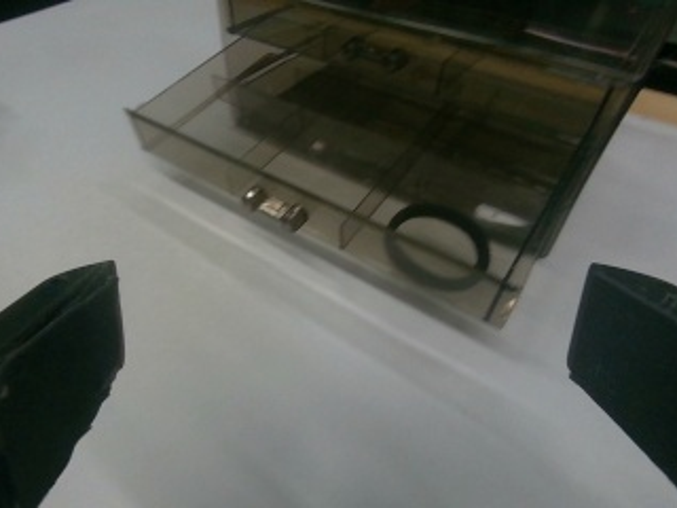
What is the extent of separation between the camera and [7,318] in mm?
62

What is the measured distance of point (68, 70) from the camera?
39.6 centimetres

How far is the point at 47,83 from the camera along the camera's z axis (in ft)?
1.250

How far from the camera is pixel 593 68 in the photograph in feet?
0.654

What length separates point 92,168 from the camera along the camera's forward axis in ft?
0.992

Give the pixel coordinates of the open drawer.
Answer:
(210, 144)

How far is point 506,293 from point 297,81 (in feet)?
0.603

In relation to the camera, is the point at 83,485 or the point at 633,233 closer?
the point at 83,485

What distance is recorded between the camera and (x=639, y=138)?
0.346 metres

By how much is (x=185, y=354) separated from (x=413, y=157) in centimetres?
16.6

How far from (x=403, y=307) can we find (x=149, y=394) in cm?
12.7

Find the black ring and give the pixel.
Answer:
[436,246]

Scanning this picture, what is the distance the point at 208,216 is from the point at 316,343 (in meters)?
0.110

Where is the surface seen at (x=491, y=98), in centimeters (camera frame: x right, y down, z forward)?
(7.3, -7.5, 22.8)

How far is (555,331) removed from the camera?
0.229 meters

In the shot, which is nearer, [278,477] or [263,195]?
[278,477]

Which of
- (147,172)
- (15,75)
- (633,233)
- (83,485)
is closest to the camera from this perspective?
(83,485)

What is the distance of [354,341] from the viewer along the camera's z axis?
0.220 m

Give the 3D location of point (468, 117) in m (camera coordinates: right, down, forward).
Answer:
(0.065, -0.069, 0.239)
